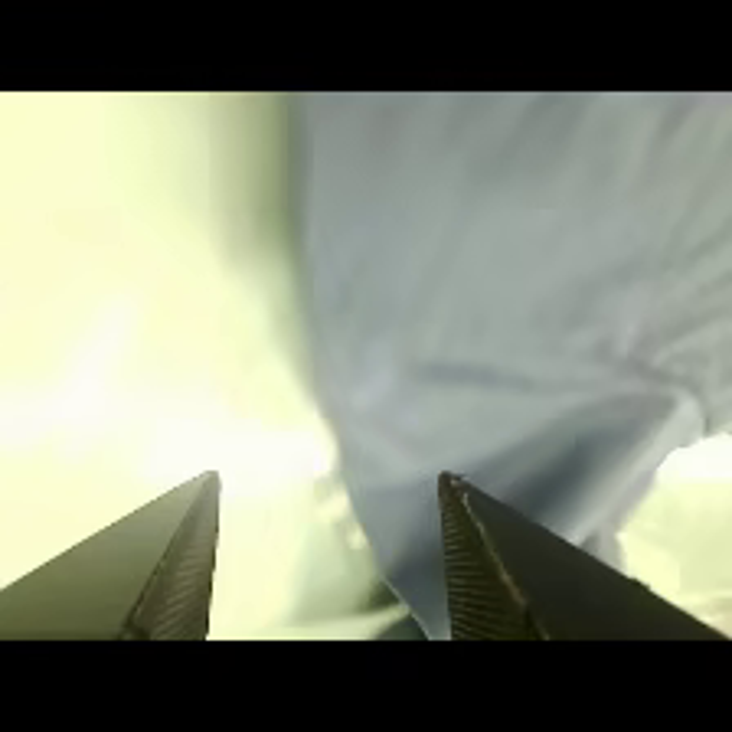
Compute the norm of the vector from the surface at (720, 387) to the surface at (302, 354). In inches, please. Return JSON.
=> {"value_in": 9.6}
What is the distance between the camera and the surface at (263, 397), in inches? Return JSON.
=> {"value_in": 9.6}
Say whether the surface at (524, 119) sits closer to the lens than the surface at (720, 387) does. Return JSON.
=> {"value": true}
